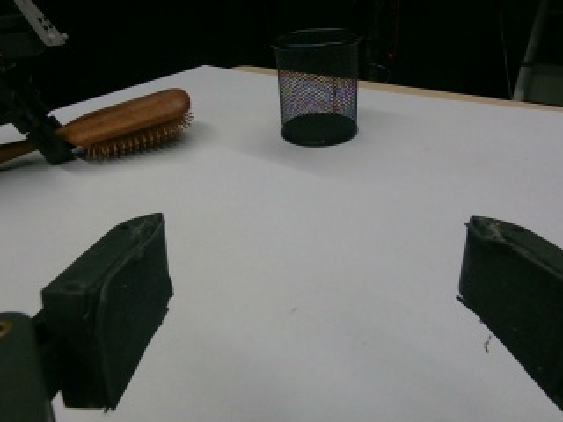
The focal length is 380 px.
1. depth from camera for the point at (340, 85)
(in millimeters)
Close to 359mm.
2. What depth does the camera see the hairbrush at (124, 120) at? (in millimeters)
Its depth is about 380mm.
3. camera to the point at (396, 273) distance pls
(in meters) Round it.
I'd estimate 0.23m.
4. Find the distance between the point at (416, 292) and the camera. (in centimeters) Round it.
22cm, roughly.
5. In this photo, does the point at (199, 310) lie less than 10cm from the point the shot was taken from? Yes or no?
No.
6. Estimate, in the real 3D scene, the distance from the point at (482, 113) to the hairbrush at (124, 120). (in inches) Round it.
15in
